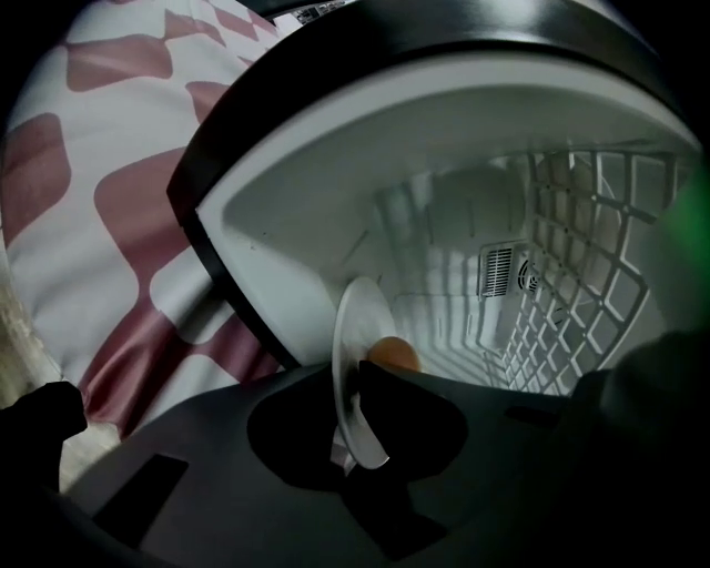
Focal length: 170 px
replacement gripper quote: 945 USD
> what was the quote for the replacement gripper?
The quote was 945 USD.
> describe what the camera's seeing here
A dark gripper holds a thin white disc, seen edge-on, at the opening of a white bin-like interior with a lattice side, next to a pink and white checkered cloth.
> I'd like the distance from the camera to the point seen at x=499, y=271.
roughly 21.7 cm
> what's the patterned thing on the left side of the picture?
checkered pink and white cloth
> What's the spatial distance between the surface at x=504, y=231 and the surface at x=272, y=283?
roughly 28.4 cm
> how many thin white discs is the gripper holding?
It's holding one white disc.
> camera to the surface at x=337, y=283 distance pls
roughly 12.4 cm
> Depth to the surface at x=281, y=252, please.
roughly 7.3 cm
